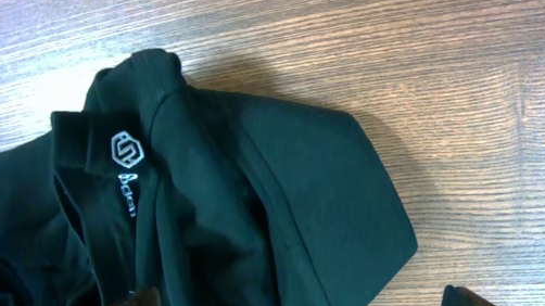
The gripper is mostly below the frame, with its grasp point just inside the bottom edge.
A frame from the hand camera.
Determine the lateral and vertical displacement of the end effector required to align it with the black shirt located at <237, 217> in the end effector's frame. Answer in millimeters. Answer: 39mm left / 30mm down
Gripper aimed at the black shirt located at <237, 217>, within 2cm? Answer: no
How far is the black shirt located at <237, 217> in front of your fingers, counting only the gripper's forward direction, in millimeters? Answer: 91mm
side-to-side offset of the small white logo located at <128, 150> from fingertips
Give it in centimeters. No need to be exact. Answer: 10cm left
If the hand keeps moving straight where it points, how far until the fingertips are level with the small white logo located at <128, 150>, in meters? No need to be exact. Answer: 0.10m
